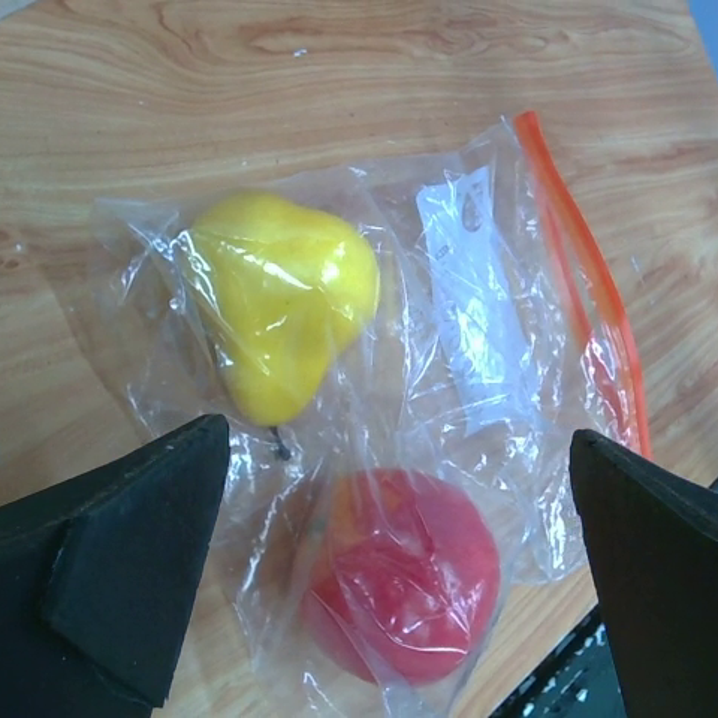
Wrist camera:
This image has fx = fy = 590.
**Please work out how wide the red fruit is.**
roughly 6.7cm

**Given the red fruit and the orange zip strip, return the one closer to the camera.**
the red fruit

